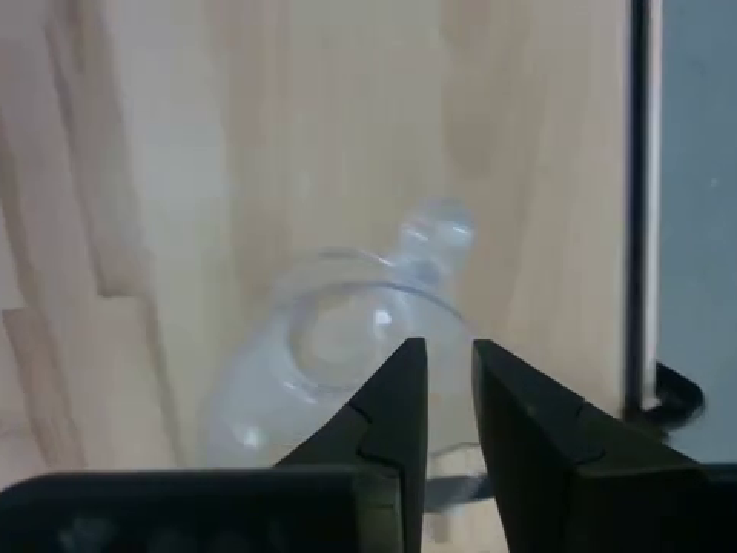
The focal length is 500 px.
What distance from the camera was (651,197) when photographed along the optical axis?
34.3 cm

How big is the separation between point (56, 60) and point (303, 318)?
0.238 meters

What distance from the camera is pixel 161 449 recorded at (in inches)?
14.14

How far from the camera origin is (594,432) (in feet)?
0.212

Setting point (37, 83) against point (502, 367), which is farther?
point (37, 83)

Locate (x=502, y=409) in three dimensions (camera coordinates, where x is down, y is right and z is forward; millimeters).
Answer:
(23, 23, 84)

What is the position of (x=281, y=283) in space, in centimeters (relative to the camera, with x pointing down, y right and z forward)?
(0.3, -3.3, 19.9)

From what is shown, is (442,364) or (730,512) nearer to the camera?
(730,512)

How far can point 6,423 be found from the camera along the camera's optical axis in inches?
13.49

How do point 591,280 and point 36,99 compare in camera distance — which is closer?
point 591,280

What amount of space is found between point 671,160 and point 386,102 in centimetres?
111.6

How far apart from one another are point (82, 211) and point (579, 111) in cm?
29.3

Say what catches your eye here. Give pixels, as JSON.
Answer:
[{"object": "small clear glass cup", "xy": [340, 346]}]

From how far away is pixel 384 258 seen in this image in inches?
7.92

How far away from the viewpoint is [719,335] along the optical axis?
1166 mm

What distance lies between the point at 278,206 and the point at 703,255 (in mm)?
1242

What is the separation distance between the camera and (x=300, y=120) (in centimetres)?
18.9

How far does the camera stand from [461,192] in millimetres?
199
